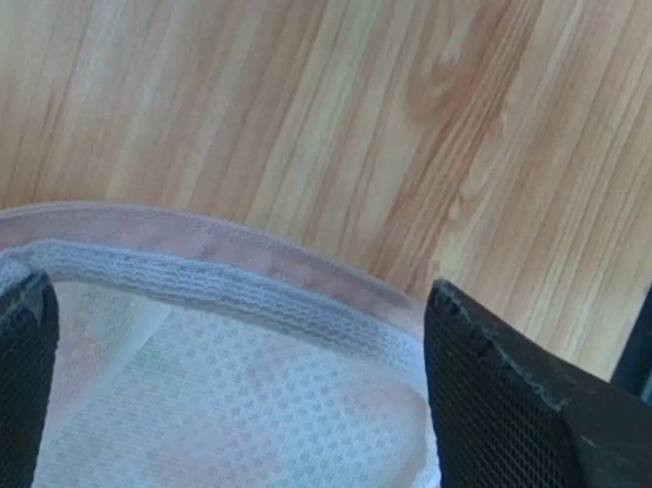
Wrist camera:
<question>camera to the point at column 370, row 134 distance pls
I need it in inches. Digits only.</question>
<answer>8.2</answer>
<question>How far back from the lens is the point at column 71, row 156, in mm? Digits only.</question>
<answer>190</answer>
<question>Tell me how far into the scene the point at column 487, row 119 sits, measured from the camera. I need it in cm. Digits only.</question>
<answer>21.7</answer>
